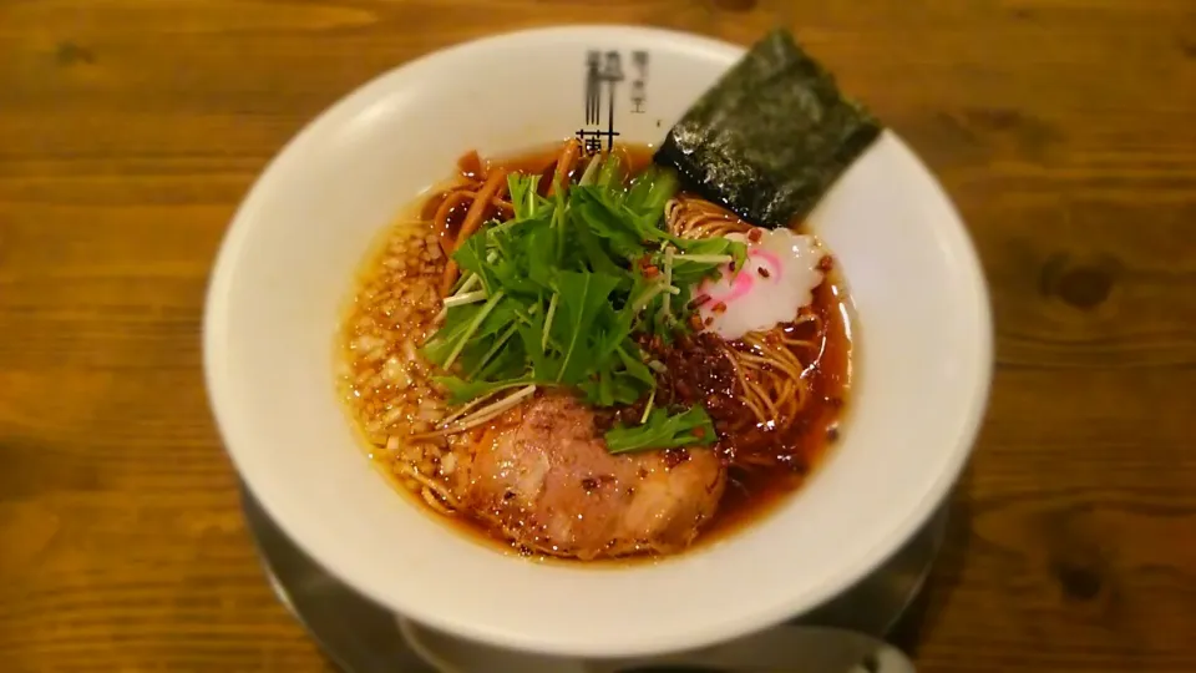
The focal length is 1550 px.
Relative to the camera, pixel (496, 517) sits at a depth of 475 millimetres.
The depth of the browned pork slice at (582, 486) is 471 millimetres.
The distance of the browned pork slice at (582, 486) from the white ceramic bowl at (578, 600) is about 50 millimetres.
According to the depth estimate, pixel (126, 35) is 617 millimetres from the camera.
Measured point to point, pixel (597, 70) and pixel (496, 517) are 154 millimetres apart.
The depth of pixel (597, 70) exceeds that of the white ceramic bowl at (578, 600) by 89 millimetres.
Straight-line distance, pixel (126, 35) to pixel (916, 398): 351 millimetres.
